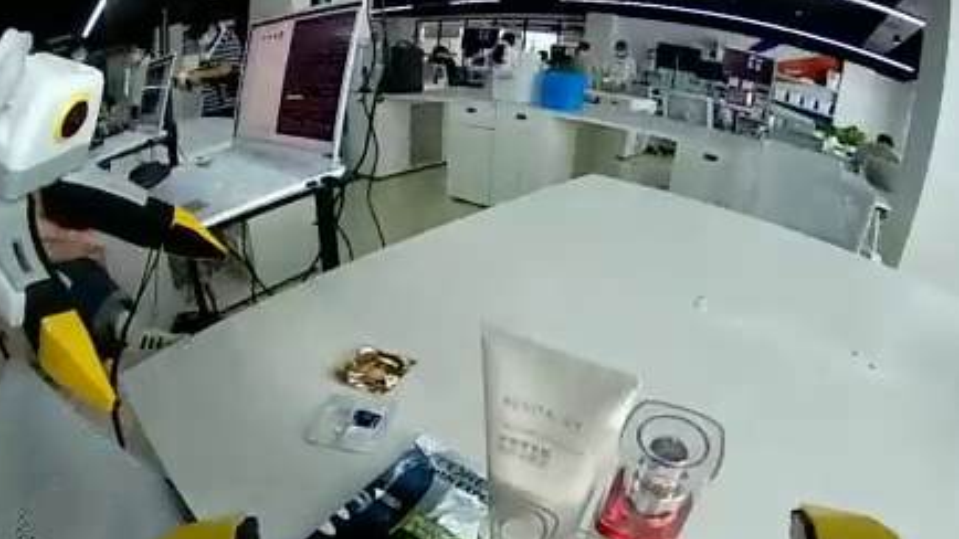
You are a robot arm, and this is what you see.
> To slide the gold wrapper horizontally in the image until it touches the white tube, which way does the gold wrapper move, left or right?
right
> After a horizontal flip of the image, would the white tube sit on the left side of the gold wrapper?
yes
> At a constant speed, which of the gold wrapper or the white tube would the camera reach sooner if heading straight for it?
the white tube
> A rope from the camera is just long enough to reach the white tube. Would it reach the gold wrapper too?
no
